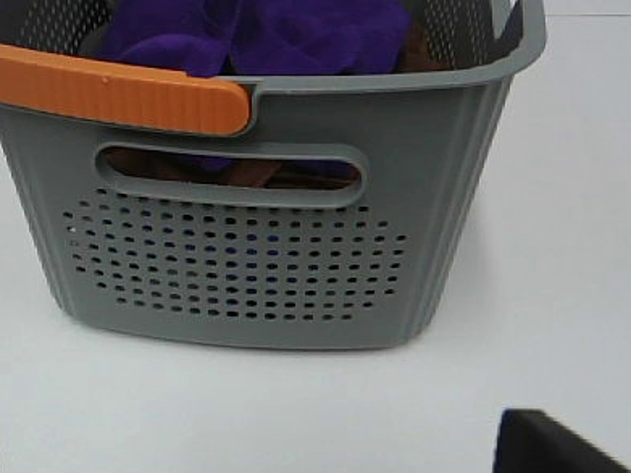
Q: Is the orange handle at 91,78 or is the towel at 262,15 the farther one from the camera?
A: the towel
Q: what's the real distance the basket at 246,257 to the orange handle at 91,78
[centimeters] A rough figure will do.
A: about 12 centimeters
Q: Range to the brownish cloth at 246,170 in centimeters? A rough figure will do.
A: about 38 centimeters
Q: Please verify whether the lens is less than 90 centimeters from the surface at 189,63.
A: yes
